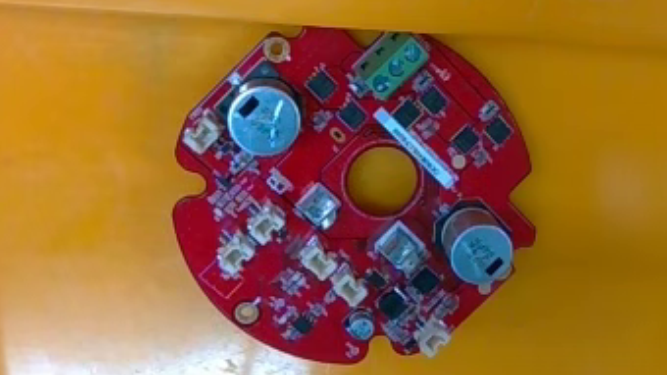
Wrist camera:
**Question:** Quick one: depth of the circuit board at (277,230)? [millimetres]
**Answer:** 197

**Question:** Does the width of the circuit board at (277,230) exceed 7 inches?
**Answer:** no

